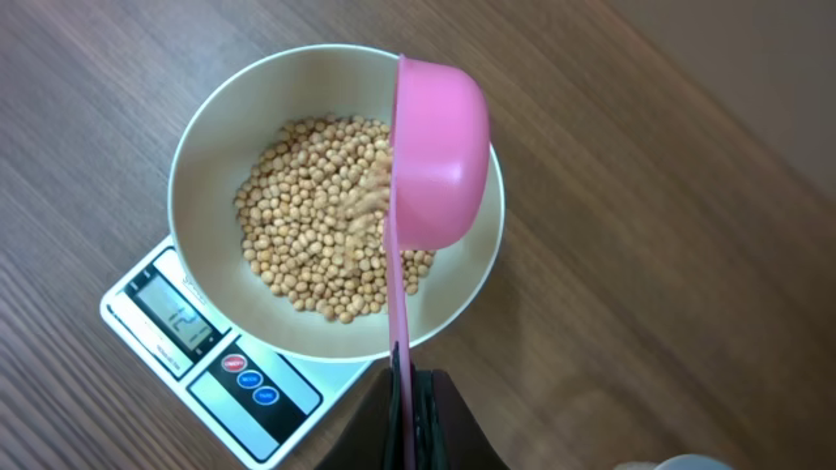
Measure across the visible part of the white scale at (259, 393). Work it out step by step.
Physical span ≈ 15.3 cm
Opposite edges: (143, 257), (317, 422)
Apparent span = sqrt((317 - 143)^2 + (422 - 257)^2) = 240 px
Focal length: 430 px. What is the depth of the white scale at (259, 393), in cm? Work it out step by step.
Distance from the camera = focal length * physical span / apparent span = 430 * 15.3 / 240 = 27.4 cm
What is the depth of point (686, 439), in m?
0.32
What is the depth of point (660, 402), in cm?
32.1
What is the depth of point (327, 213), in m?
0.26
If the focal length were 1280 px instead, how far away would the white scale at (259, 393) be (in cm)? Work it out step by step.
Distance from the camera = focal length * physical span / apparent span = 1280 * 15.3 / 240 = 81.6 cm
